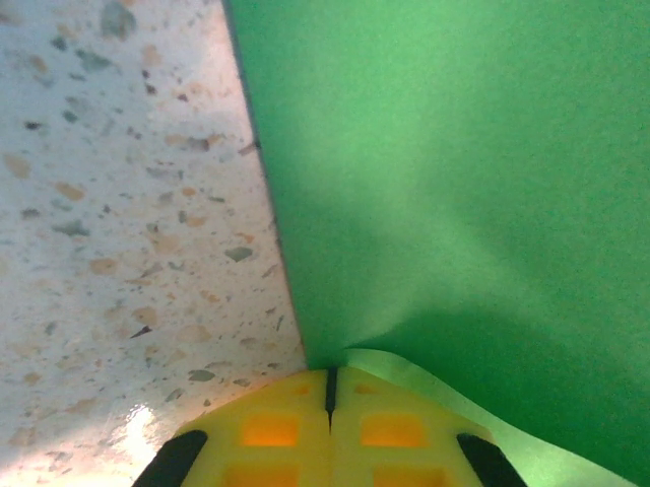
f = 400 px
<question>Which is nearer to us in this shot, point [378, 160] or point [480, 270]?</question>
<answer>point [378, 160]</answer>
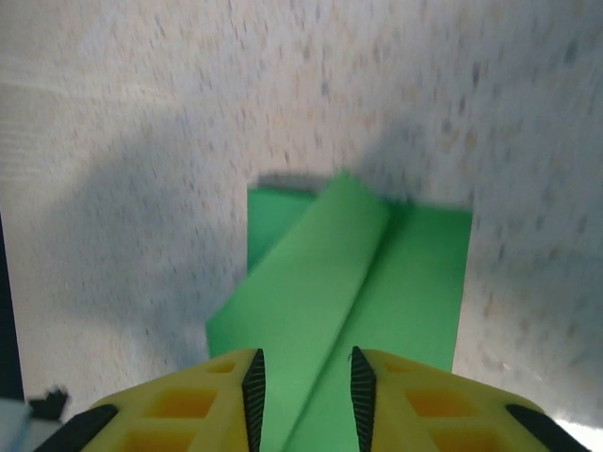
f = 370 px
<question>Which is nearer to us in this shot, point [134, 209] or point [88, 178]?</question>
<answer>point [134, 209]</answer>
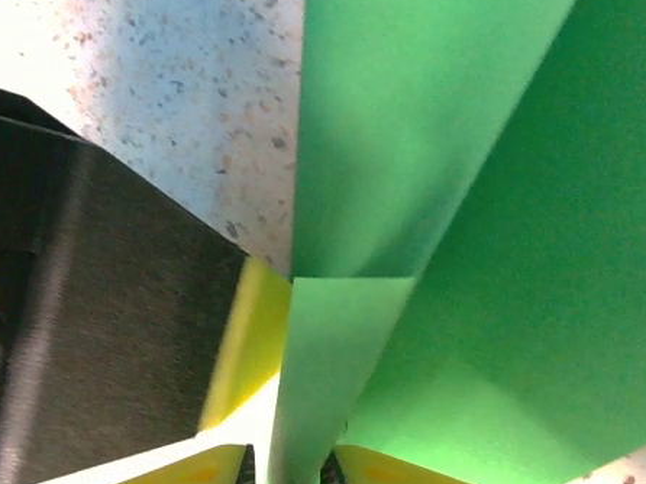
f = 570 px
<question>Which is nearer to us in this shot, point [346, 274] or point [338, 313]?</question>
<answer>point [338, 313]</answer>
